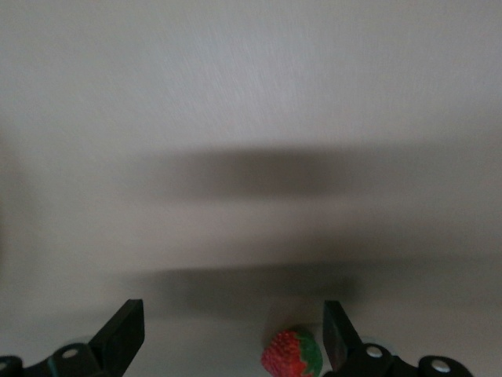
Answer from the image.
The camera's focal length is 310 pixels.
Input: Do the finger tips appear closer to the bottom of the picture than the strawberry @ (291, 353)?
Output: no
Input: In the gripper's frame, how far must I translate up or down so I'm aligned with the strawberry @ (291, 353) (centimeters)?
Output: 3.5cm down
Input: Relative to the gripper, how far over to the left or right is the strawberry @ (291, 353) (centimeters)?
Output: 3.3cm to the right
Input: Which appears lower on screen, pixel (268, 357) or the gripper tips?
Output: pixel (268, 357)
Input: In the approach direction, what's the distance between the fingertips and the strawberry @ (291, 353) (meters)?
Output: 0.012m
